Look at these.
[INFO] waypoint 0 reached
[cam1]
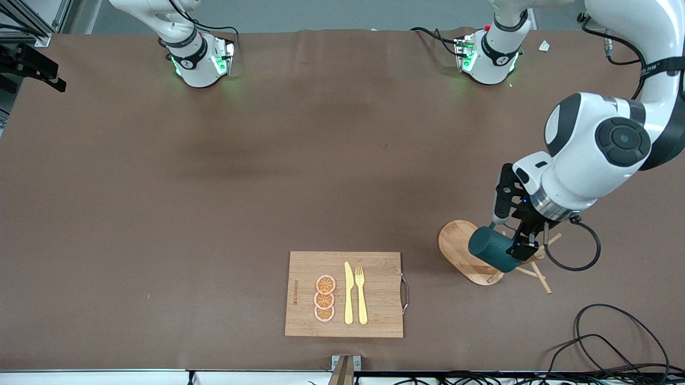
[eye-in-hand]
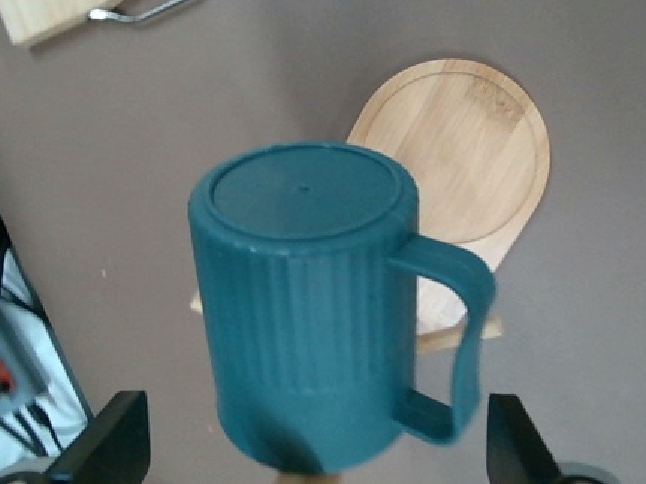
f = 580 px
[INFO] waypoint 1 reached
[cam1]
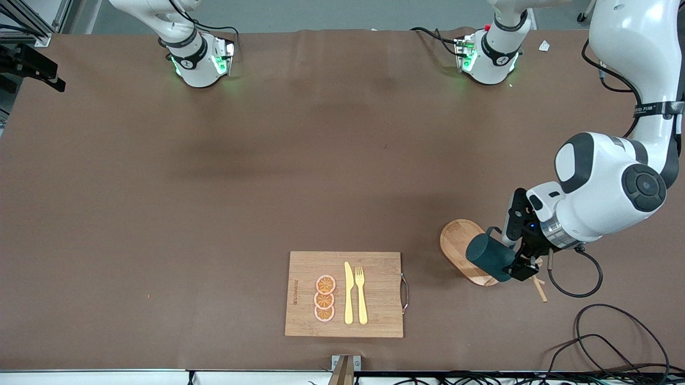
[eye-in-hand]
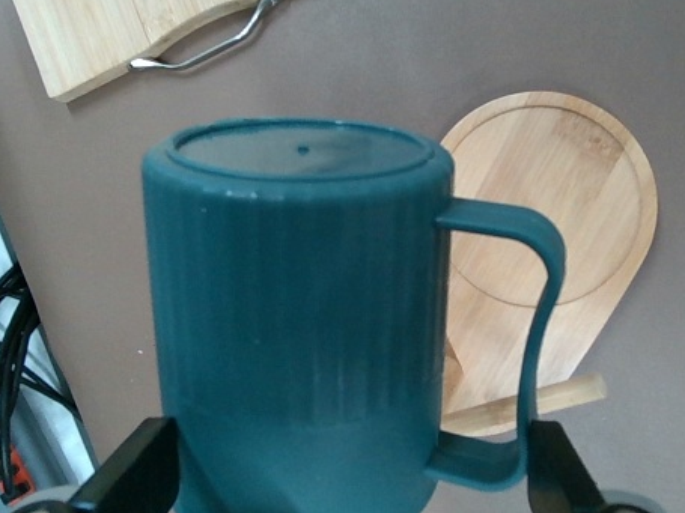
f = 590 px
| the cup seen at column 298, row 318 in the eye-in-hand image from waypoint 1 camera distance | 0.131 m |
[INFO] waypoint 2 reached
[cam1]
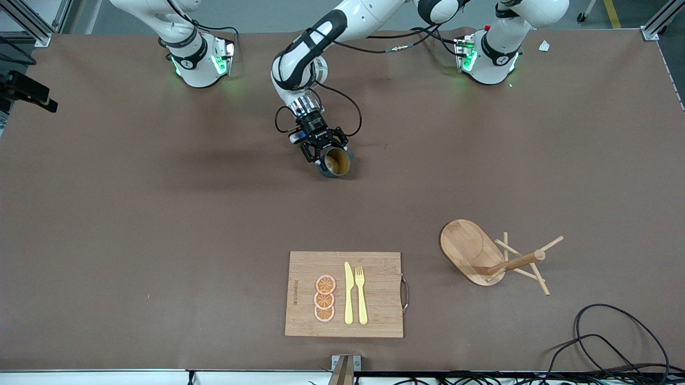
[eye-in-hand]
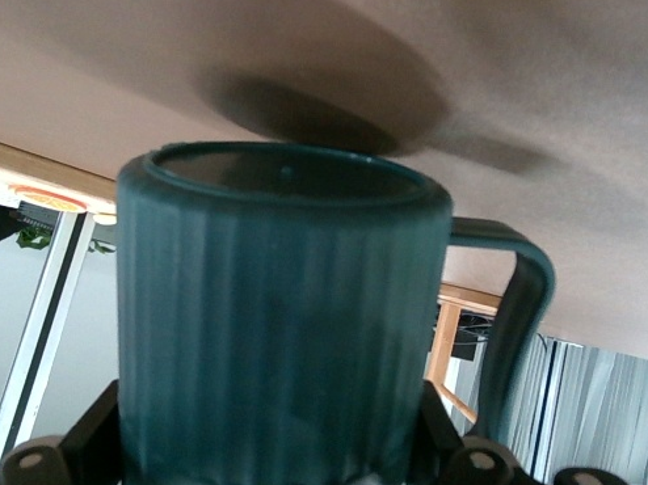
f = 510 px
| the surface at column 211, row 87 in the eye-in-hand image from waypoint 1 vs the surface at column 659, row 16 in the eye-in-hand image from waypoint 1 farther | the surface at column 211, row 87 in the eye-in-hand image from waypoint 1 |
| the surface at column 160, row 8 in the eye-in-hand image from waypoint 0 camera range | 0.418 m |
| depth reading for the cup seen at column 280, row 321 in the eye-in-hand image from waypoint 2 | 0.095 m |
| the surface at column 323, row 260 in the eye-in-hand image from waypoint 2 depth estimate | 0.092 m |
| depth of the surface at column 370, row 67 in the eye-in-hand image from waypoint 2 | 0.100 m |
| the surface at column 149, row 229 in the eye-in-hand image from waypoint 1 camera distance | 0.142 m |
